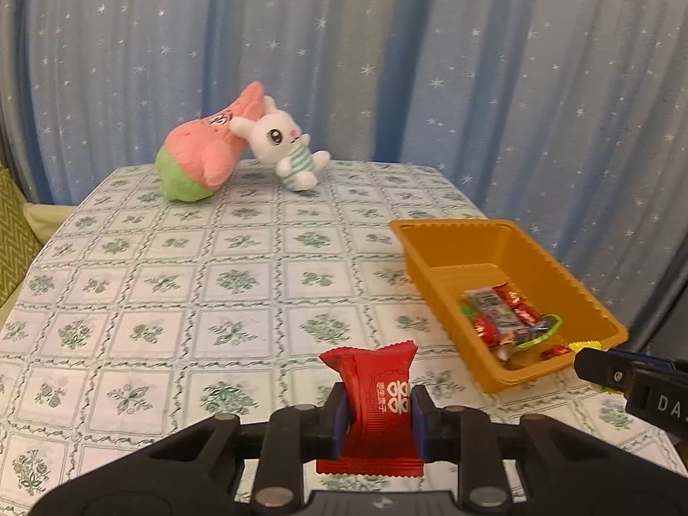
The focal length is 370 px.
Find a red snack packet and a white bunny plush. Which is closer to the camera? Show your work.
Red snack packet: pixel (379, 399), depth ≈ 13.4 cm
White bunny plush: pixel (286, 141), depth ≈ 56.0 cm
Compare the depths: 13.4 < 56.0
Answer: red snack packet
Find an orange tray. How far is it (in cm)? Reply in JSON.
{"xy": [533, 268], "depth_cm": 48.0}
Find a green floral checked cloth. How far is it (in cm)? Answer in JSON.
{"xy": [196, 288], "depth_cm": 39.4}
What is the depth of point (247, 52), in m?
0.67
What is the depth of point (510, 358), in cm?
37.1
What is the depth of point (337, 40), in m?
0.66
